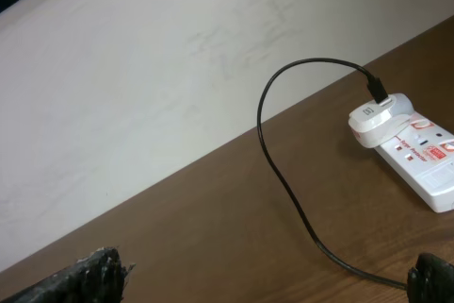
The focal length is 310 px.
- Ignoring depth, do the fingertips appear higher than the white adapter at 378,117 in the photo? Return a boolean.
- false
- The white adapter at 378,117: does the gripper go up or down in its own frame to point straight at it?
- down
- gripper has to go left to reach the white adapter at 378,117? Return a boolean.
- false
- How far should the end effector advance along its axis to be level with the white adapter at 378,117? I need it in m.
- around 0.265 m
